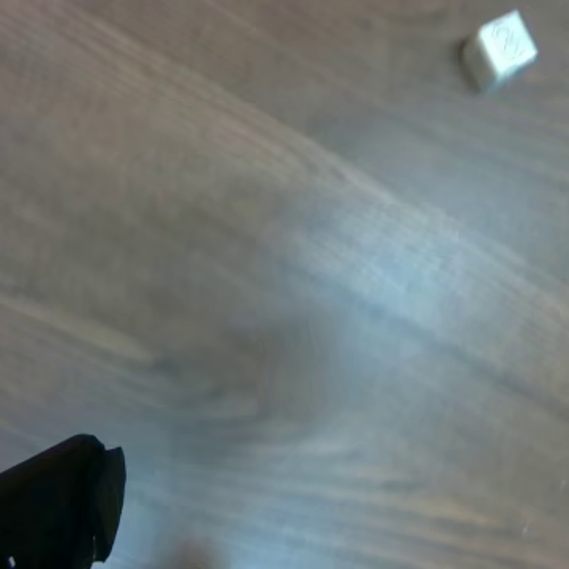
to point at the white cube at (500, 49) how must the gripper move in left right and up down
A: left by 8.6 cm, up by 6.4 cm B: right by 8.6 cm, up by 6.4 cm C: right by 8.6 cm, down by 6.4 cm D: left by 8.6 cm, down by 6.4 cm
B

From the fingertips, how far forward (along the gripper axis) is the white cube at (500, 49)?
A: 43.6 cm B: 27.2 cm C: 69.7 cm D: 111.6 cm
B

